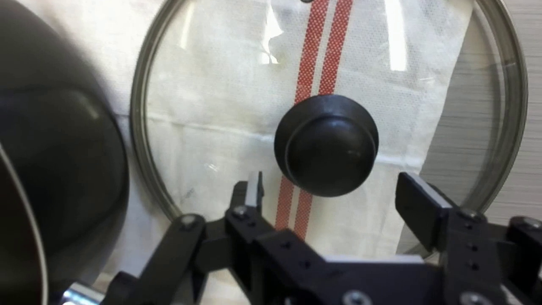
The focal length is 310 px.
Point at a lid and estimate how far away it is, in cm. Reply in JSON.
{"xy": [332, 148], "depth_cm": 15.7}
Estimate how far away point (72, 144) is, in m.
0.133
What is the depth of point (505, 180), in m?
0.216
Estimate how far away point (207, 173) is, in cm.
22.4
